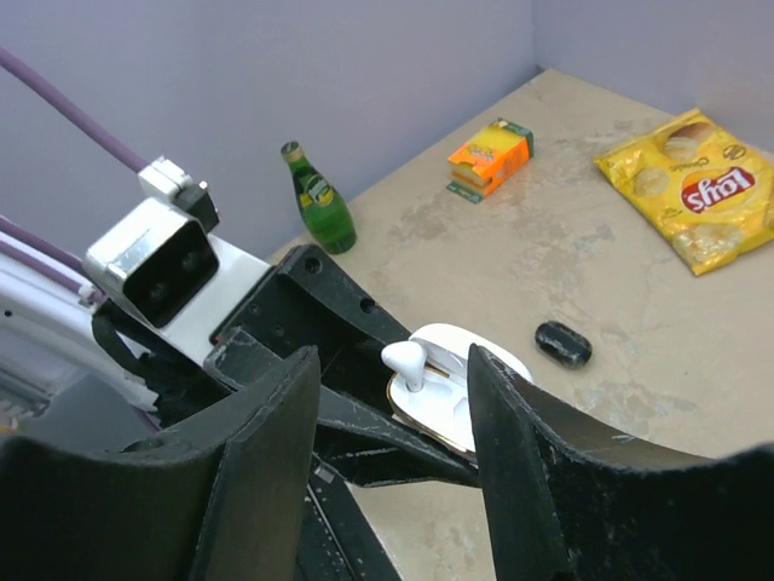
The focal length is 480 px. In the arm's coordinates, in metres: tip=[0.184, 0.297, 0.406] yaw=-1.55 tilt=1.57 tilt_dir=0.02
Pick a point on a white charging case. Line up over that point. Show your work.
White charging case: pixel (437, 410)
Where the gripper would land: (426, 418)
Error right in the picture ≈ 0.004 m
Error up in the picture ≈ 0.003 m
Picture right, in the arm's axes = (cos(yaw), sin(yaw)) = (cos(-1.55), sin(-1.55)) = (0.021, -1.000)
Picture up, in the arm's axes = (-sin(yaw), cos(yaw)) = (1.000, 0.021)
Move = error right × picture right + error up × picture up = 0.004 × (0.021, -1.000) + 0.003 × (1.000, 0.021) = (0.003, -0.004) m
Goal = tip + move = (0.184, 0.297) + (0.003, -0.004) = (0.187, 0.293) m
Length of the move = √(0.003² + (-0.004)²) = 0.005 m
Lined up before the move (within 0.02 m)? 0.005 < 0.02, so yes
